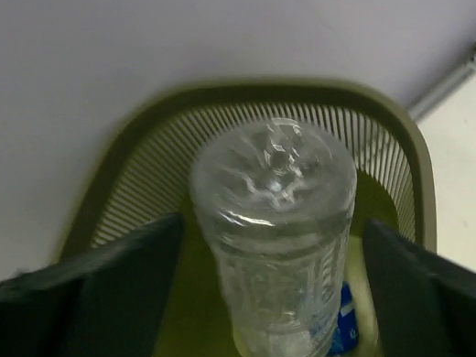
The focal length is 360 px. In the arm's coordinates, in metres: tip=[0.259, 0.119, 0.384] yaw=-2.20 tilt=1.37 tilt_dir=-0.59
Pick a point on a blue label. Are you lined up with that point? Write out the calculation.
Blue label: pixel (345, 320)
Going straight down, the gripper lands at: (332, 324)
Error right in the image ≈ 0.018 m
Error up in the image ≈ -0.002 m
Image right, in the arm's axes = (cos(yaw), sin(yaw)) = (cos(-2.20), sin(-2.20)) = (-0.589, -0.808)
Image up, in the arm's axes = (-sin(yaw), cos(yaw)) = (0.808, -0.589)
Move = error right × image right + error up × image up = 0.018 × (-0.589, -0.808) + (-0.002) × (0.808, -0.589) = (-0.012, -0.013) m
New position = tip + move = (0.259, 0.119) + (-0.012, -0.013) = (0.247, 0.106) m
Distance to move = √((-0.012)² + (-0.013)²) = 0.018 m
Lined up (within 0.02 m)? 0.018 < 0.02, so yes
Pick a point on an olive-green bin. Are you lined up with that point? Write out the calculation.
Olive-green bin: pixel (266, 91)
Going straight down, the gripper lands at: (332, 324)
Error right in the image ≈ -0.025 m
Error up in the image ≈ 0.143 m
Image right, in the arm's axes = (cos(yaw), sin(yaw)) = (cos(-2.20), sin(-2.20)) = (-0.589, -0.808)
Image up, in the arm's axes = (-sin(yaw), cos(yaw)) = (0.808, -0.589)
Move = error right × image right + error up × image up = -0.025 × (-0.589, -0.808) + 0.143 × (0.808, -0.589) = (0.130, -0.064) m
New position = tip + move = (0.259, 0.119) + (0.130, -0.064) = (0.389, 0.055) m
Distance to move = √(0.130² + (-0.064)²) = 0.145 m
Lined up (within 0.02 m)? 0.145 ≥ 0.02, so no
